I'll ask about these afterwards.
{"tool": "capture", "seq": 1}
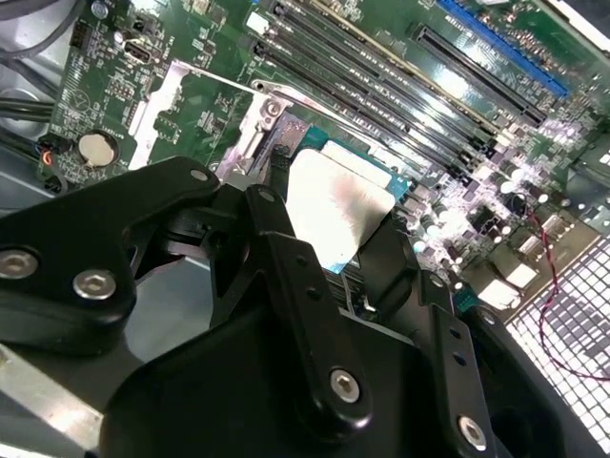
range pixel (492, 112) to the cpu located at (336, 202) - 13.1 cm.
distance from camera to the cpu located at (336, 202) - 14.7 cm.
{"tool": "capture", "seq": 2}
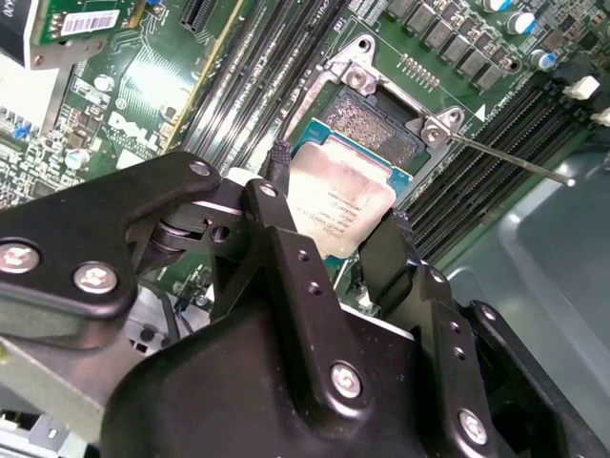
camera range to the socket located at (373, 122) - 18.3 cm.
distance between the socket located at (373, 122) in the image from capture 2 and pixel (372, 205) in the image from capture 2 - 5.6 cm.
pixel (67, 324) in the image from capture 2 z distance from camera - 5.6 cm.
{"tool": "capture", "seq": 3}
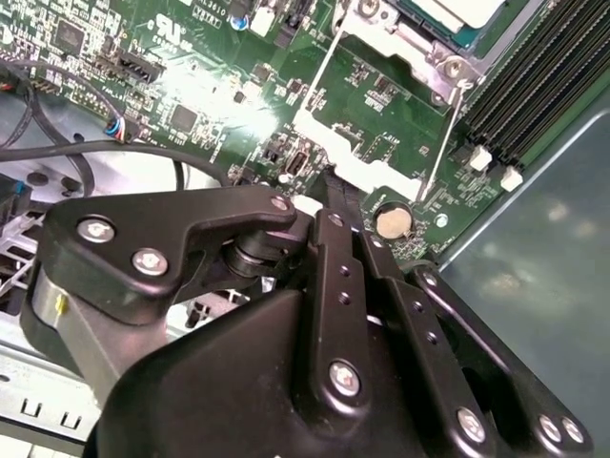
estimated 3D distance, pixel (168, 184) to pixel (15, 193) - 7.8 cm.
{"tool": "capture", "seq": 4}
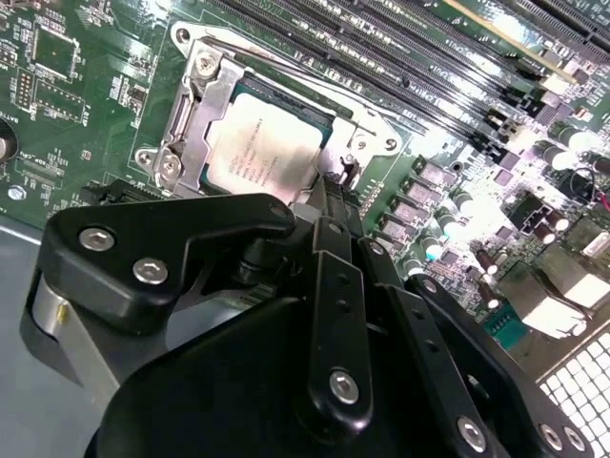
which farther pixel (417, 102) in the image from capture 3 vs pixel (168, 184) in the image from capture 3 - Pixel (168, 184) in the image from capture 3.
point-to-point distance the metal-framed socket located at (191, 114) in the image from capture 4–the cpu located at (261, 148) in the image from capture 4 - 3.2 cm.
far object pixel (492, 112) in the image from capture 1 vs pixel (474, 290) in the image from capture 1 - Pixel (474, 290) in the image from capture 1.
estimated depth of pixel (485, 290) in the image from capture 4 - 19.4 cm.
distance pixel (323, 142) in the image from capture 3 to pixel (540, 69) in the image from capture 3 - 10.9 cm.
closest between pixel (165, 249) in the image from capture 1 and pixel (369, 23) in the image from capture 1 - Pixel (165, 249) in the image from capture 1.
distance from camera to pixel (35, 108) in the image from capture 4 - 16.1 cm.
